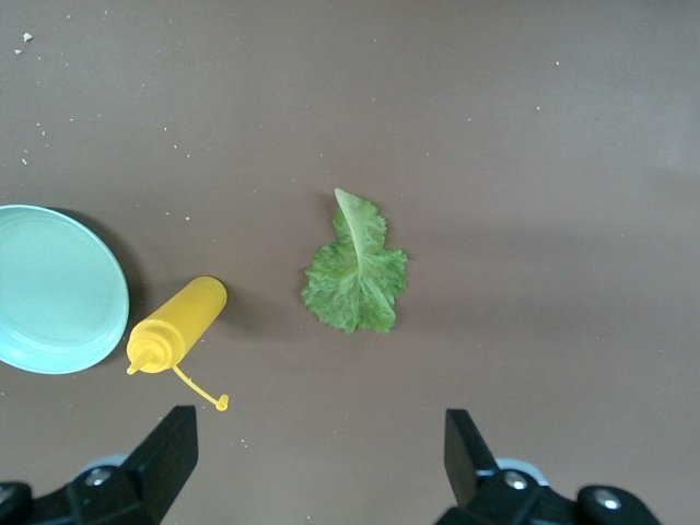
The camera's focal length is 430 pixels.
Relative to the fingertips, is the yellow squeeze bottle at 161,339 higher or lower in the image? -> Higher
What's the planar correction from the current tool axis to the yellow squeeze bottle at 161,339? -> 14.6 centimeters left, 2.4 centimeters down
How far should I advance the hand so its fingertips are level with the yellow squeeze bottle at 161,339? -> 18.4 centimeters
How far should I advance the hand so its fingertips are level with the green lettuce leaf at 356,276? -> 30.6 centimeters
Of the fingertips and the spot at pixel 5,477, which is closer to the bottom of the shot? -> The spot at pixel 5,477
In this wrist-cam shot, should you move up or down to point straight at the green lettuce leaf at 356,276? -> Up
